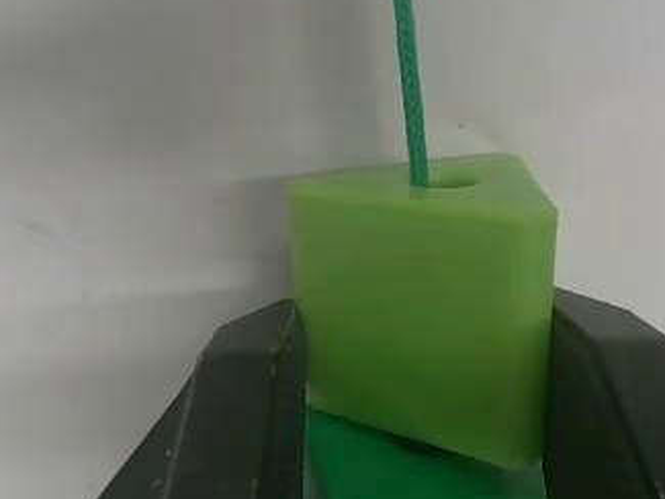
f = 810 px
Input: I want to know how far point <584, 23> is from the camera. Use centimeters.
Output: 10.1 centimeters
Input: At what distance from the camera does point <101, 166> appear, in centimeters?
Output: 10.9 centimeters
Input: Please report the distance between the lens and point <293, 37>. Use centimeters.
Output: 10.2 centimeters
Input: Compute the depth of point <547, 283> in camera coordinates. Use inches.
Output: 3.2 inches
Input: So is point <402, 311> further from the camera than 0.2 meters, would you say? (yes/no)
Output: no
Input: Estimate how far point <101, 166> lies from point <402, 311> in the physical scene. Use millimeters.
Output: 48 millimeters
